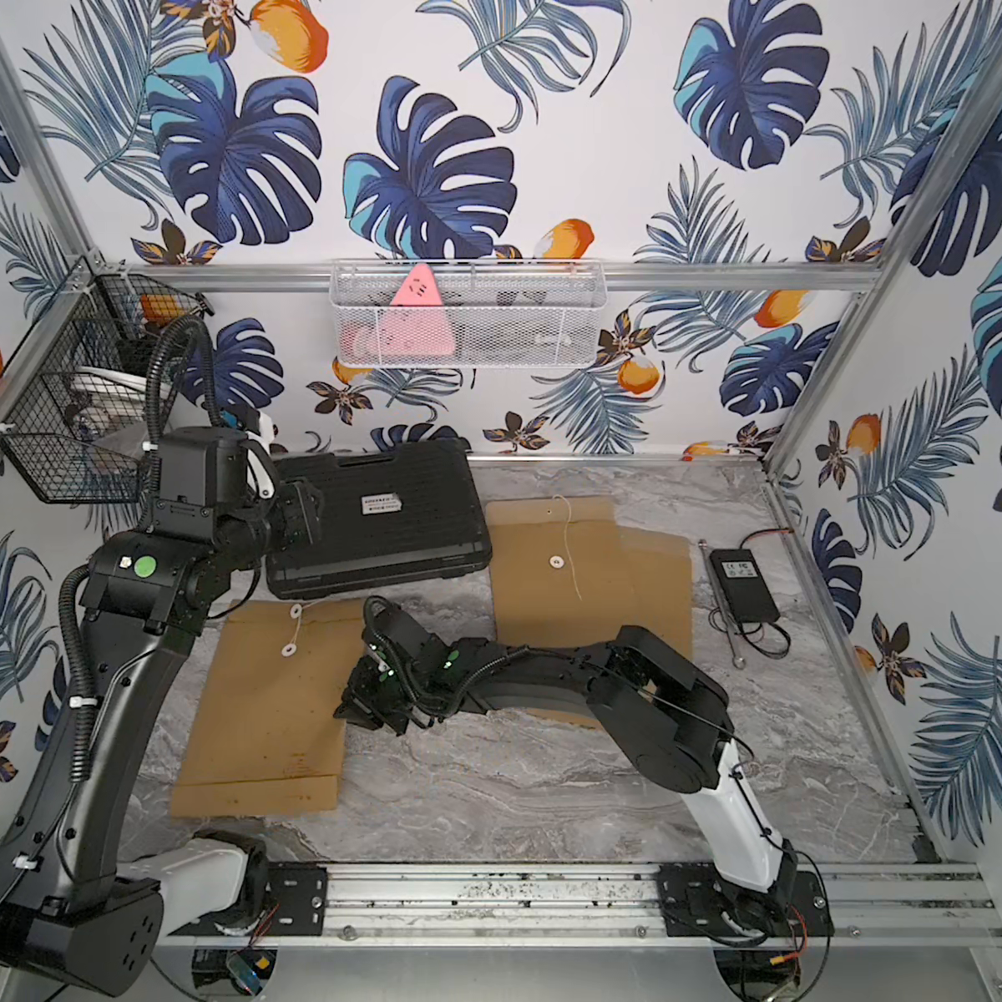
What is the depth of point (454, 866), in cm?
79.3
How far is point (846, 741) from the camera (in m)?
0.888
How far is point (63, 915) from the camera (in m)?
0.371
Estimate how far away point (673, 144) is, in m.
0.819
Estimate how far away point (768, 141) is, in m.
0.819
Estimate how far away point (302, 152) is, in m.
0.829
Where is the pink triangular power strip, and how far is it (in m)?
(415, 323), 0.930 m
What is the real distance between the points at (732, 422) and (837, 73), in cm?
58.1
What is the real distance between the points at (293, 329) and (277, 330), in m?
0.032
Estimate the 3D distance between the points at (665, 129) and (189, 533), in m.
0.783
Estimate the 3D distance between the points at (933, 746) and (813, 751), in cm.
15.6
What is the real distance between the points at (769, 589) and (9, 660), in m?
1.118
